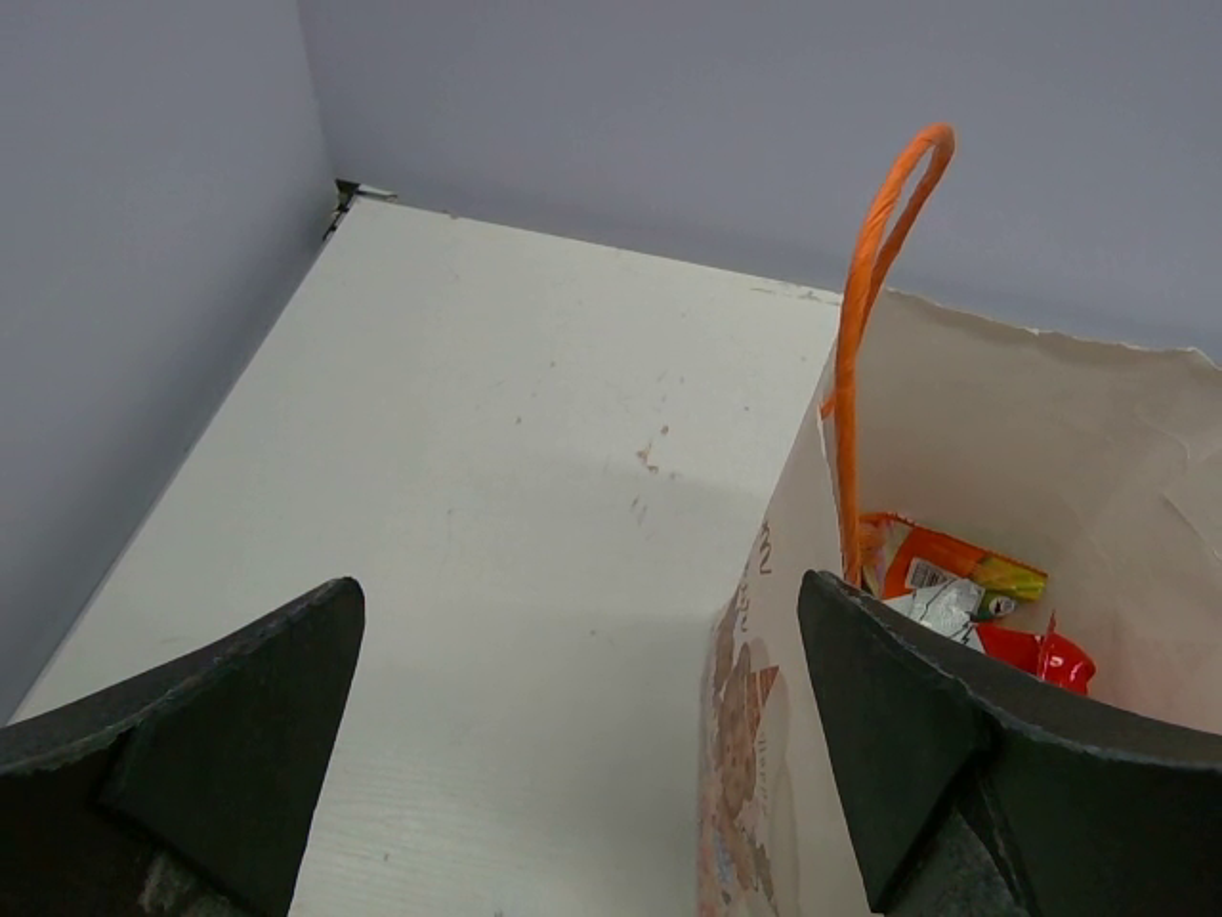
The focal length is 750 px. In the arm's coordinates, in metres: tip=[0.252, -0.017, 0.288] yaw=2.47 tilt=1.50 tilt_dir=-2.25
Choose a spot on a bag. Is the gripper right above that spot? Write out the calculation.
Bag: at (1045, 447)
Where the gripper would land: (539, 856)
Error right in the picture: about 0.194 m
Error up in the picture: about 0.118 m
Picture right, in the arm's axes = (cos(yaw), sin(yaw)) = (cos(2.47), sin(2.47)) = (-0.783, 0.622)
Picture up, in the arm's axes = (-sin(yaw), cos(yaw)) = (-0.622, -0.783)
Move = error right * picture right + error up * picture up = 0.194 * (-0.783, 0.622) + 0.118 * (-0.622, -0.783) = (-0.225, 0.028) m
Target = tip + move = (0.252, -0.017) + (-0.225, 0.028) = (0.027, 0.011) m
Length of the move = sqrt((-0.225)^2 + 0.028^2) = 0.227 m
Lined up (within 0.02 m)? 0.227 >= 0.02, so no
